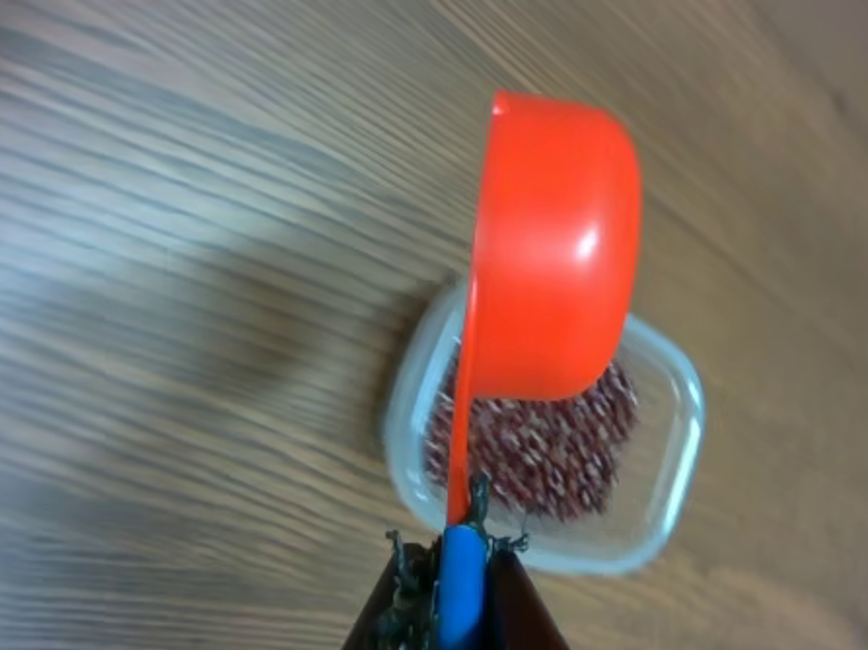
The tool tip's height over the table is 21 cm.
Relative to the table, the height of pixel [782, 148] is 0 cm.
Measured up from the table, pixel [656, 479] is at 6 cm.
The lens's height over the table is 29 cm.
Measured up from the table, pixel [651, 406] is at 5 cm.
